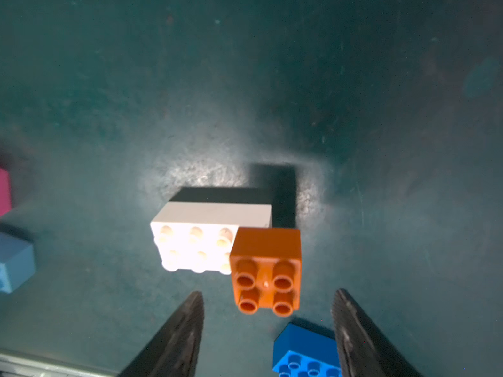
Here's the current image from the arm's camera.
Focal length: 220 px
Is a small rightward camera yaw a good way to centre the blue brick at (9, 257)? Answer: no
To put a marker next to the orange square brick at (265, 253) on the side nearest the blue brick at (9, 257), should it go on the left or right of the orange square brick at (265, 253) in the photo? Answer: left
